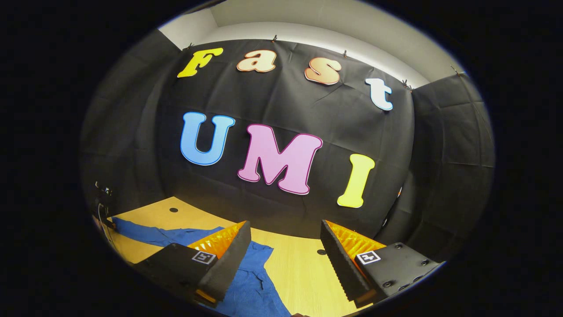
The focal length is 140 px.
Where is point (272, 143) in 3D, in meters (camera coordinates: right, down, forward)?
(-0.048, -0.094, 0.627)

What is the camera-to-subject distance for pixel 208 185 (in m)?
0.672

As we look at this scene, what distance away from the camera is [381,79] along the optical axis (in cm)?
64.7

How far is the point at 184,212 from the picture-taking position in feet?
2.002

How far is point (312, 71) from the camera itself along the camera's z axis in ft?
2.114

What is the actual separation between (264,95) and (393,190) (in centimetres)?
95.1

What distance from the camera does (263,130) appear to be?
2.064 feet

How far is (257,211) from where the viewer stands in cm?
67.7

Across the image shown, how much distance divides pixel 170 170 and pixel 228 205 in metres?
0.449

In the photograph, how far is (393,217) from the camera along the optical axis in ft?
2.008

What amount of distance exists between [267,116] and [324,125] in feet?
0.905

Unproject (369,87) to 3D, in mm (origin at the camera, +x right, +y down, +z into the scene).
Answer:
(550, -536, 642)

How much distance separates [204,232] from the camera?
51.9 centimetres

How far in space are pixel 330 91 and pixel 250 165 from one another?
601mm

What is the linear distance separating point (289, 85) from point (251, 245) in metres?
0.905

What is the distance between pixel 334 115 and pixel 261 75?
46.2cm

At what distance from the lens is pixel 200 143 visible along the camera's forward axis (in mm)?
641

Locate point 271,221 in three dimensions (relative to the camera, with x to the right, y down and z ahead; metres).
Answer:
(-0.058, 0.353, 0.683)
